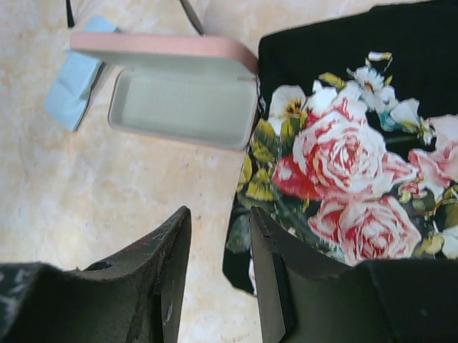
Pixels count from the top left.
Q1. Would a move to the left bring the gripper in line with the small light-blue cloth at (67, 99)?
A1. yes

Q2. Should the end effector go left or right so it's aligned with the black floral garment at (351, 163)?
A2. right

Q3. How far is the small light-blue cloth in front of your fingers, counting only the gripper's forward direction? [centimeters] Number only.
A3. 20.2

